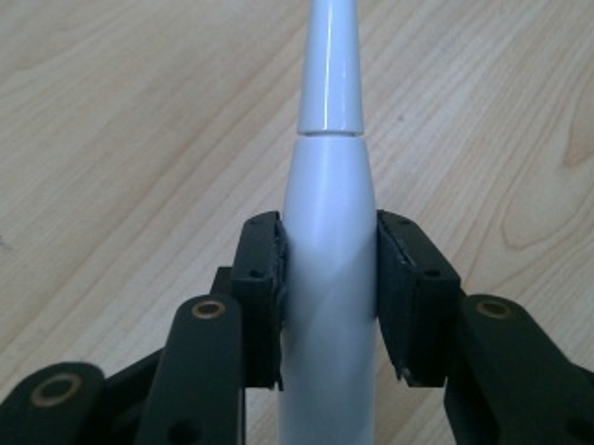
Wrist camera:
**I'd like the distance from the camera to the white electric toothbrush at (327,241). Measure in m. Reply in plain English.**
The estimated depth of the white electric toothbrush at (327,241) from the camera is 0.091 m.

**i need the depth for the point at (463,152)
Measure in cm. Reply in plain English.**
The z-distance from the camera to the point at (463,152) is 17.1 cm.

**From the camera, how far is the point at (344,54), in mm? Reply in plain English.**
From where the picture was taken, the point at (344,54) is about 94 mm away.

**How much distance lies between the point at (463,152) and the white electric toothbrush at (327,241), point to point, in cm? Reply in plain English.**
Measured in 3D, the distance from the point at (463,152) to the white electric toothbrush at (327,241) is 10.7 cm.

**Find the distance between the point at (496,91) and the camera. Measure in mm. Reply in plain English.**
The point at (496,91) is at a depth of 177 mm.

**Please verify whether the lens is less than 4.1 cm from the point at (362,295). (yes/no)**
no

